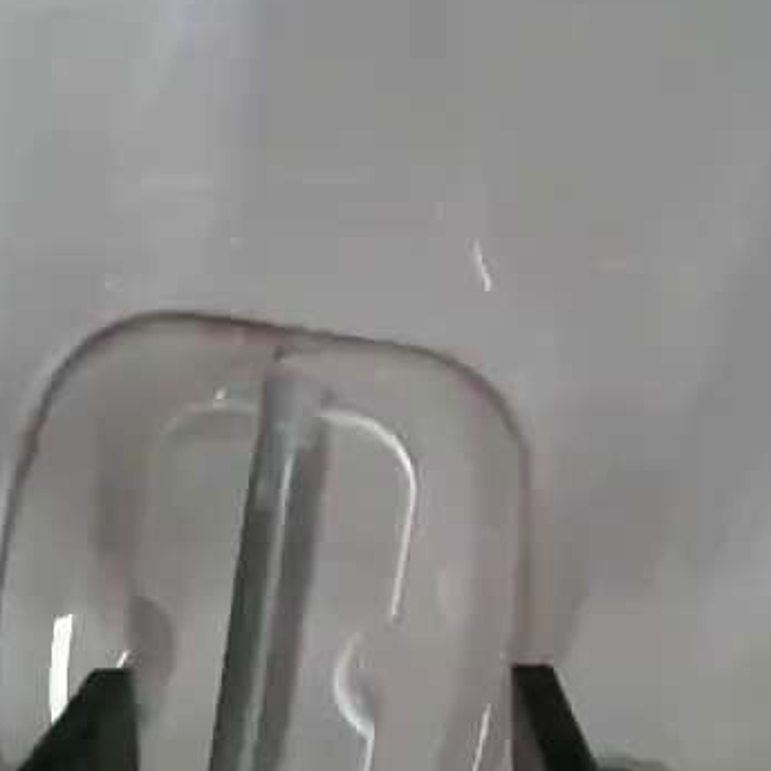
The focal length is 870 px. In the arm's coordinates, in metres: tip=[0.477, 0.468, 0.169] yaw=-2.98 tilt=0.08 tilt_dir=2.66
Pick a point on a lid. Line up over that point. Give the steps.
Lid: at (263, 514)
Spot straight below the gripper: (329, 674)
Offset right in the image ≈ -0.011 m
Offset up in the image ≈ 0.031 m
Image right, in the arm's axes = (cos(yaw), sin(yaw)) = (cos(-2.98), sin(-2.98)) = (-0.987, -0.161)
Image up, in the arm's axes = (-sin(yaw), cos(yaw)) = (0.161, -0.987)
Move = offset right · image right + offset up · image up = -0.011 · (-0.987, -0.161) + 0.031 · (0.161, -0.987) = (0.016, -0.029) m
New position = tip + move = (0.477, 0.468) + (0.016, -0.029) = (0.493, 0.439) m
Distance to move = √(0.016² + (-0.029)²) = 0.033 m
Lined up already (within 0.02 m)? 0.033 ≥ 0.02, so no
